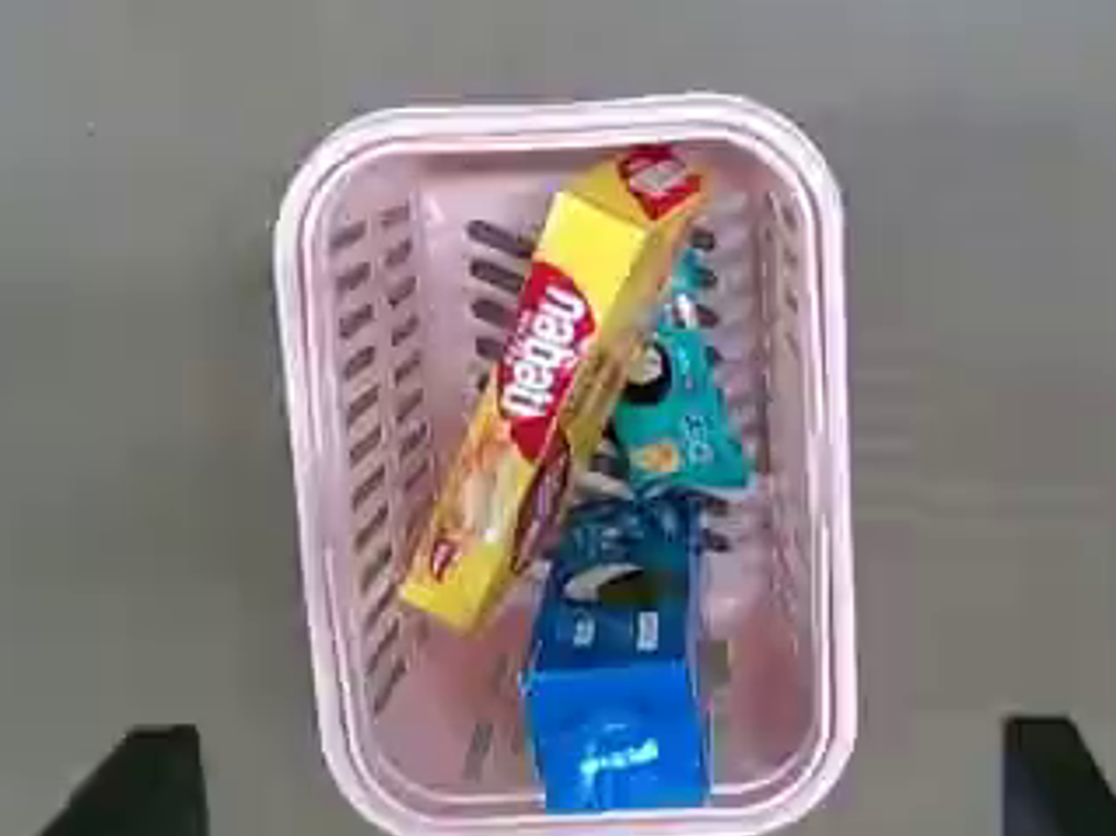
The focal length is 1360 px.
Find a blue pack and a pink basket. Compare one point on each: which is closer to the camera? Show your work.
Blue pack: at (610, 676), depth ≈ 47.1 cm
Pink basket: at (411, 215), depth ≈ 60.9 cm
Compare the depths: 47.1 < 60.9
Closer to the camera: blue pack
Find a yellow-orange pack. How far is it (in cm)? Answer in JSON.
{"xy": [610, 239], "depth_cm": 49.6}
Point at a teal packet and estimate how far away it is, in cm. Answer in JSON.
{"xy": [673, 431], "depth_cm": 60.2}
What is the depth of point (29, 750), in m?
0.665
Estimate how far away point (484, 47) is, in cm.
61.8
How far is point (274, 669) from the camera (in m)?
0.660
